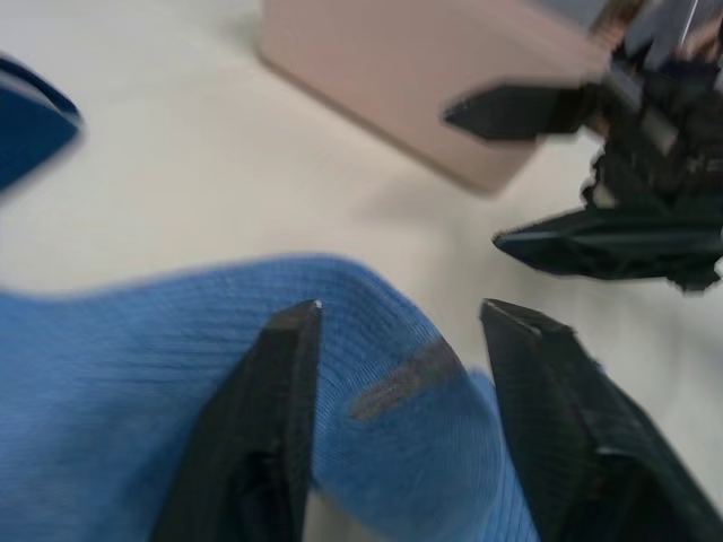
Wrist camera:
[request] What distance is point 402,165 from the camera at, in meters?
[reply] 0.301 m.
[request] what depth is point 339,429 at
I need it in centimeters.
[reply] 10.8 cm.
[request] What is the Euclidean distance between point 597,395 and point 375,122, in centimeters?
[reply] 27.6 cm.
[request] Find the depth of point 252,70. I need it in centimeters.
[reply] 32.0 cm.
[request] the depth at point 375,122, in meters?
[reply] 0.311 m.
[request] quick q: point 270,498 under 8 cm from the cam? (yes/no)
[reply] Yes.
